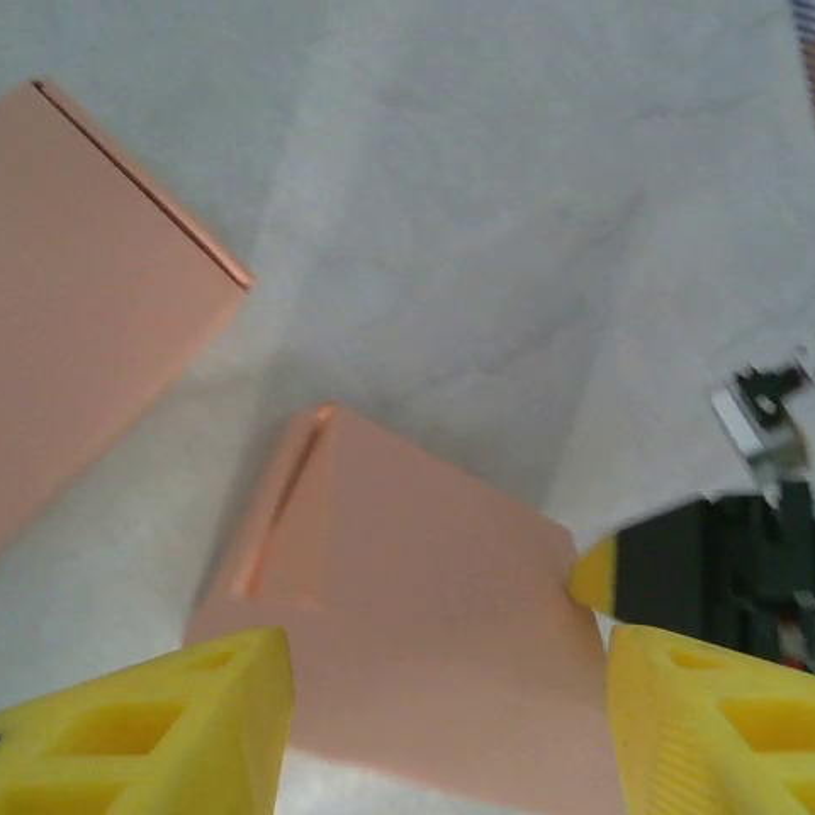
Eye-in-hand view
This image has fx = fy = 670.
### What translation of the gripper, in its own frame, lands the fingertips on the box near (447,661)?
Right by 0.001 metres, down by 0.098 metres, forward by 0.092 metres.

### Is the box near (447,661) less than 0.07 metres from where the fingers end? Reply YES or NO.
NO.

